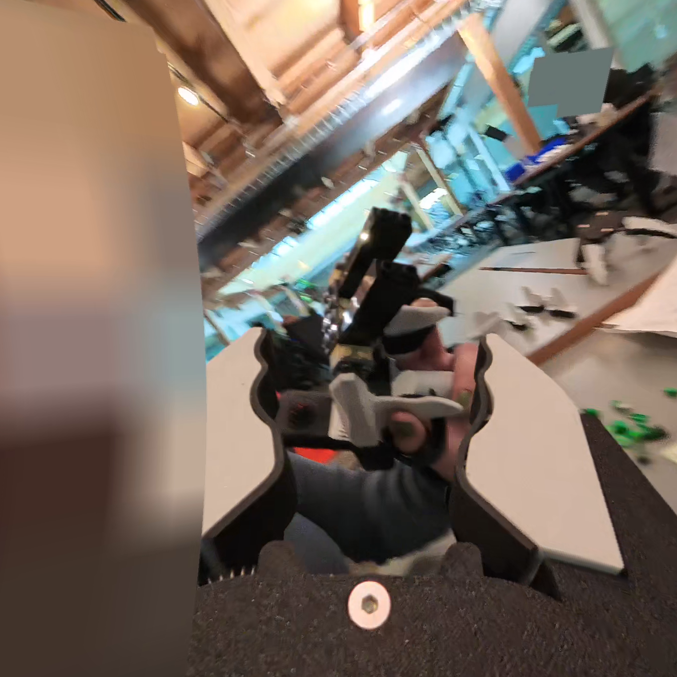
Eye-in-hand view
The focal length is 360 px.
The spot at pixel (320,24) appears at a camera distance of 167.4 in.
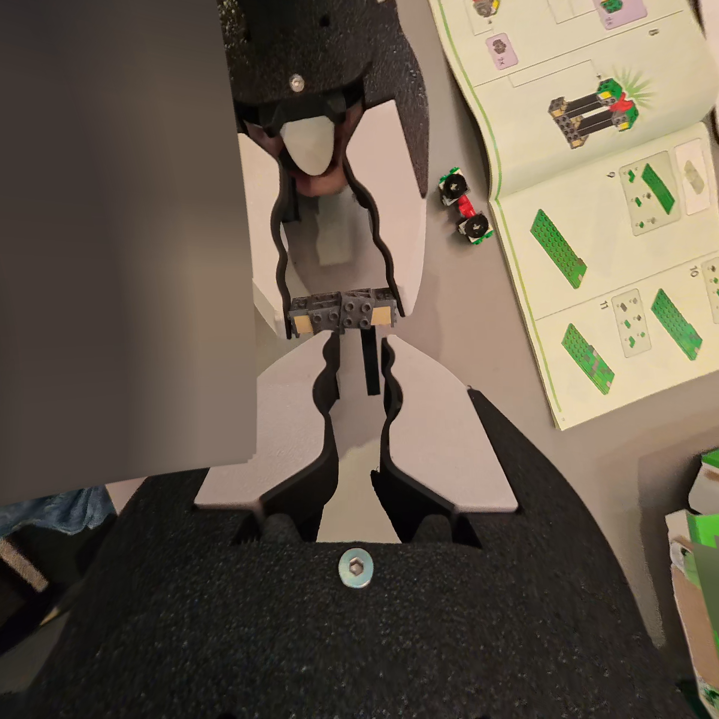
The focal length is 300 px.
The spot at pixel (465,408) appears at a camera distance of 3.4 in.
